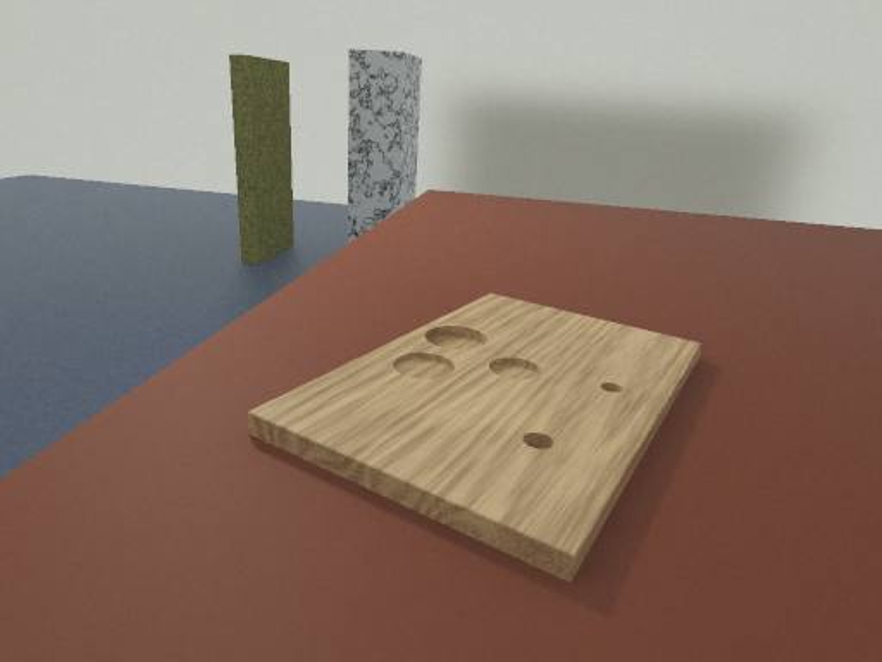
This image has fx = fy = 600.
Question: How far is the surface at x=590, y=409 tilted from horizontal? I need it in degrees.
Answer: 0 degrees.

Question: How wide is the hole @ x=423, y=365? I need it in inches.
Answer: 1.2 in.

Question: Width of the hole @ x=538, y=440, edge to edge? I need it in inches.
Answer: 0.5 in.

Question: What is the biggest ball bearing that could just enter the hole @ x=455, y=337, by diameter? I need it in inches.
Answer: 1.3 in.

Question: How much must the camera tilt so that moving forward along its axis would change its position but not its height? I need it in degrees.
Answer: 21 degrees.

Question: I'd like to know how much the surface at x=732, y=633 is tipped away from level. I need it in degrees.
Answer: 0 degrees.

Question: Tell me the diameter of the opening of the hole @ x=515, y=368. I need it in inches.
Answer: 1.0 in.

